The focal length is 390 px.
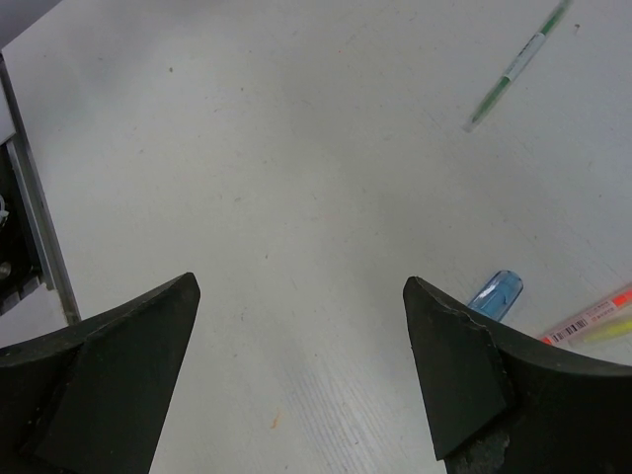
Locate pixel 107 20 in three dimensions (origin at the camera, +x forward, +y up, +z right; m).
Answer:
(0.510, 0.297, -0.279)

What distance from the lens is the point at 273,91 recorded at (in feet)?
1.300

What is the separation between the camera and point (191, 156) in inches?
15.91

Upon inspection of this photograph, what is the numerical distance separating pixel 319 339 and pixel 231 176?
18.1 cm

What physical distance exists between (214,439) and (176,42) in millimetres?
434

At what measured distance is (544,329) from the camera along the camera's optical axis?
27.0 centimetres

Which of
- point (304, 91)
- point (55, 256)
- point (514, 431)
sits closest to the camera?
point (514, 431)

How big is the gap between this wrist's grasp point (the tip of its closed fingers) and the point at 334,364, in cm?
17.7

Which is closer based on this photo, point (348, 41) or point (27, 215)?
point (348, 41)

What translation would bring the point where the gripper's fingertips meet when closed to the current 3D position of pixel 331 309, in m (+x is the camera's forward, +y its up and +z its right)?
(0.169, -0.038, 0.019)

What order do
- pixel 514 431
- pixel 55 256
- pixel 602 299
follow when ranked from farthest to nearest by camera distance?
pixel 55 256
pixel 602 299
pixel 514 431

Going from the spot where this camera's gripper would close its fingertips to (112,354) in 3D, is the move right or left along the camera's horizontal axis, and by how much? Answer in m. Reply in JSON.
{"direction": "left", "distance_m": 0.040}

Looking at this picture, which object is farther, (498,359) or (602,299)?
(602,299)

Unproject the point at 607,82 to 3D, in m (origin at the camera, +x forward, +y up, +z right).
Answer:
(0.301, 0.126, 0.230)

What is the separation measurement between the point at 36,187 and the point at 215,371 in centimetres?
33.6

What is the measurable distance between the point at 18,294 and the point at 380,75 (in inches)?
17.69

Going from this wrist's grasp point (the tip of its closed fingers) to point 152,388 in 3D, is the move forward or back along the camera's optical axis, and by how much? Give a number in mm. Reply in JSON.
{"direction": "back", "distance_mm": 40}

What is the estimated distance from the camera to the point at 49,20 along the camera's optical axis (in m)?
0.548

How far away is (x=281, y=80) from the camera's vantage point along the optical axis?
1.300ft

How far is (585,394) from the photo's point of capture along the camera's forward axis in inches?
2.02

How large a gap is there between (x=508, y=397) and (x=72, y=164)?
1.697ft

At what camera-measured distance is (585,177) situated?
0.945 feet

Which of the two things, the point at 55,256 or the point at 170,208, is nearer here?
the point at 170,208

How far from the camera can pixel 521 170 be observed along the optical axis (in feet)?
0.994

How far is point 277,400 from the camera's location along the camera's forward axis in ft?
1.020

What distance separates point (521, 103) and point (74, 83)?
1.713ft

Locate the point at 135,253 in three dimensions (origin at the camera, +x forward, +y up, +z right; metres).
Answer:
(0.392, -0.011, -0.184)
